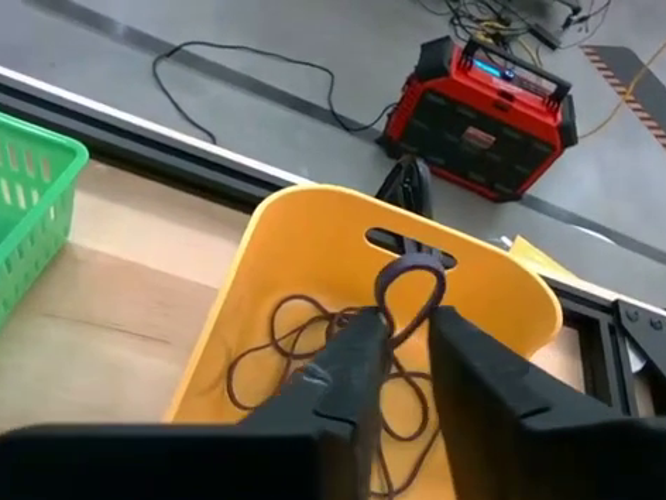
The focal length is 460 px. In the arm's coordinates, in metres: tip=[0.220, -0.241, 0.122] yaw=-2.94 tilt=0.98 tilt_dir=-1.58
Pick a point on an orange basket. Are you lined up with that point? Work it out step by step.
Orange basket: at (306, 254)
Going straight down, the gripper lands at: (306, 439)
Gap right in the picture ≈ -0.012 m
Gap up in the picture ≈ 0.079 m
Picture right, in the arm's axes = (cos(yaw), sin(yaw)) = (cos(-2.94), sin(-2.94)) = (-0.980, -0.200)
Picture up, in the arm's axes = (-sin(yaw), cos(yaw)) = (0.200, -0.980)
Move = gap right · picture right + gap up · picture up = -0.012 · (-0.980, -0.200) + 0.079 · (0.200, -0.980) = (0.028, -0.075) m
Target = tip + move = (0.220, -0.241) + (0.028, -0.075) = (0.248, -0.316) m
Length of the move = √(0.028² + (-0.075)²) = 0.080 m
Lined up (within 0.02 m)? 0.080 ≥ 0.02, so no
